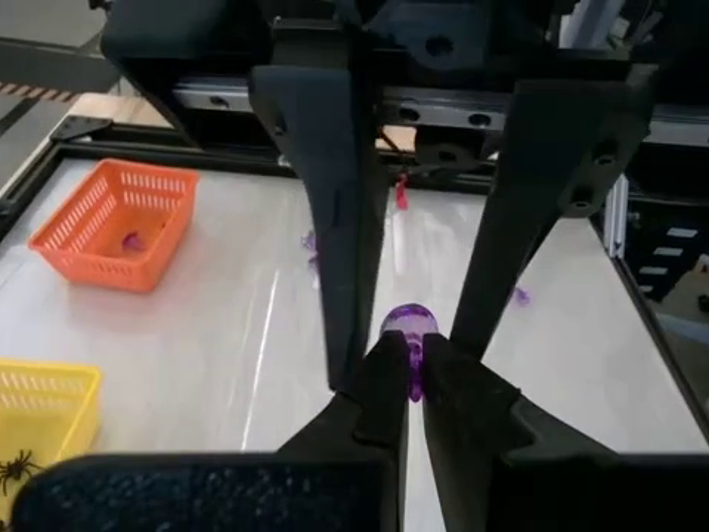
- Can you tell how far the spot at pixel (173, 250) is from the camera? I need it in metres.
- 0.534 m
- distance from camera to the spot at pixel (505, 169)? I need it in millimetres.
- 107 mm
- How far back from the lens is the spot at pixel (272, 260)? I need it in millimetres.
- 545 mm
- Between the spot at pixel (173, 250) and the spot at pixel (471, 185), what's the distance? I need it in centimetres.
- 40.5 cm
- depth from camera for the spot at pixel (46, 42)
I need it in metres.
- 2.927 m
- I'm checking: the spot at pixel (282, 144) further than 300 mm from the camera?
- nope
